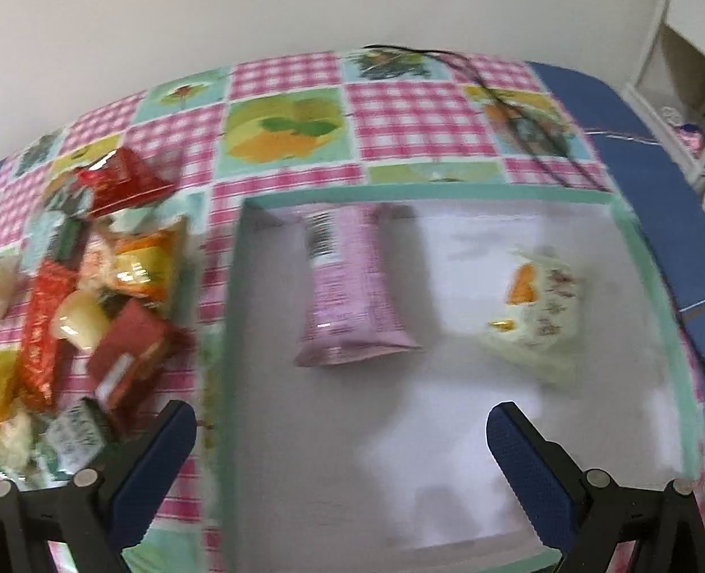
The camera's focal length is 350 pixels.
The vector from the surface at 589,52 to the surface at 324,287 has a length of 22.2 inches.
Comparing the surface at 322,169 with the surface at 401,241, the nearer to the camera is the surface at 401,241.
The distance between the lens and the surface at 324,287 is 7.0 inches.
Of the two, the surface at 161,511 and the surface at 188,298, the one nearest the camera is the surface at 161,511.
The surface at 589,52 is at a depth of 14.2 inches.
